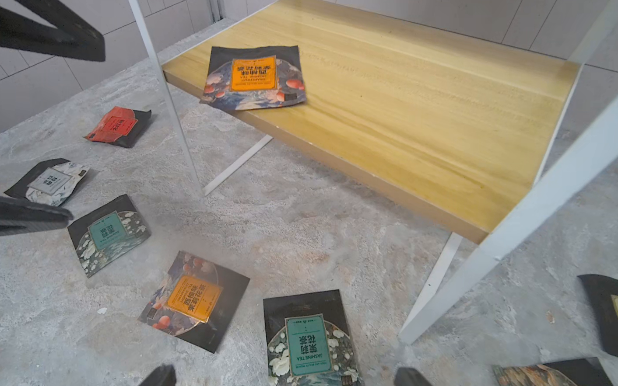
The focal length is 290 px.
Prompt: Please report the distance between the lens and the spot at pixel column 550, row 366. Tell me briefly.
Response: The z-distance from the camera to the spot at pixel column 550, row 366 is 0.266 m.

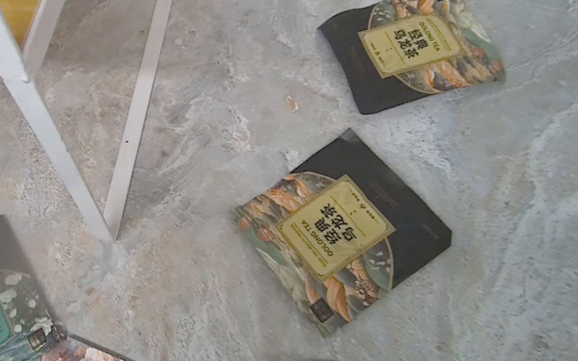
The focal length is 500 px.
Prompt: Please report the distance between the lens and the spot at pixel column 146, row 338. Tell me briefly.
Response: The z-distance from the camera to the spot at pixel column 146, row 338 is 0.267 m.

